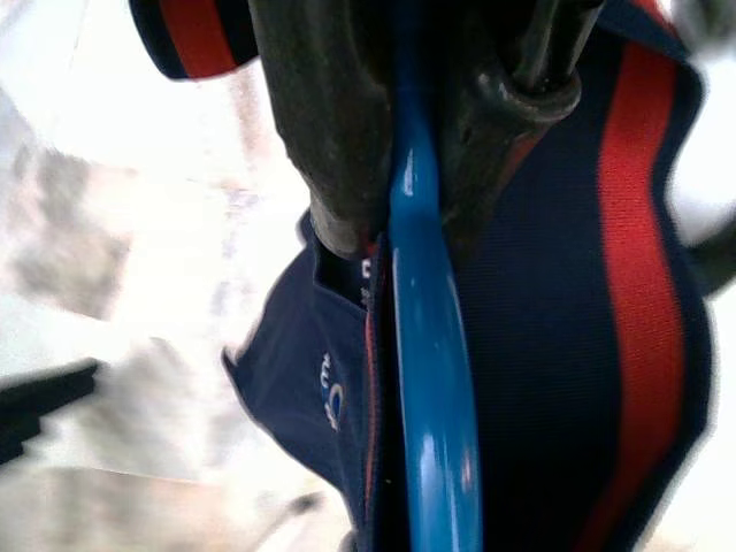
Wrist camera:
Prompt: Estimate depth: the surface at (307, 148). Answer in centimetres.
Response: 6.3 cm from the camera.

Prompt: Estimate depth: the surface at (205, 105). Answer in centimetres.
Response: 76.7 cm from the camera.

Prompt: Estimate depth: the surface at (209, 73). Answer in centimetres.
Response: 11.0 cm from the camera.

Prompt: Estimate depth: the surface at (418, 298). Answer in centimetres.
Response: 6.0 cm from the camera.

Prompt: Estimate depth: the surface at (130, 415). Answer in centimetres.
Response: 93.0 cm from the camera.

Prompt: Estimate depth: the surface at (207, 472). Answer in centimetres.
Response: 90.0 cm from the camera.

